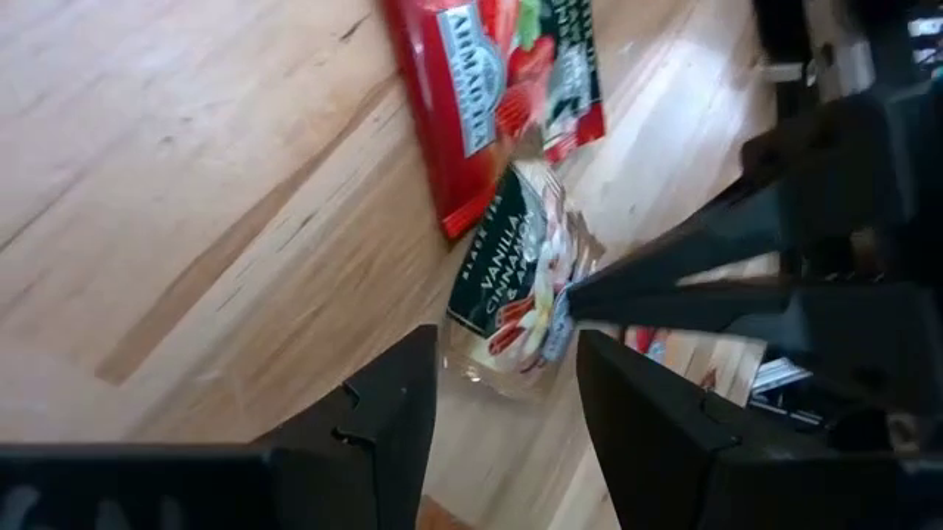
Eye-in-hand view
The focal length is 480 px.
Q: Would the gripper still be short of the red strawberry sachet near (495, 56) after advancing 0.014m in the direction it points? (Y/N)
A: Y
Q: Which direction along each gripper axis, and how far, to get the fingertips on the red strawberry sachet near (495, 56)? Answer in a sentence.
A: The hand-frame displacement from the fingertips to the red strawberry sachet near (495, 56) is 0.005m to the left, 0.065m up and 0.031m forward.
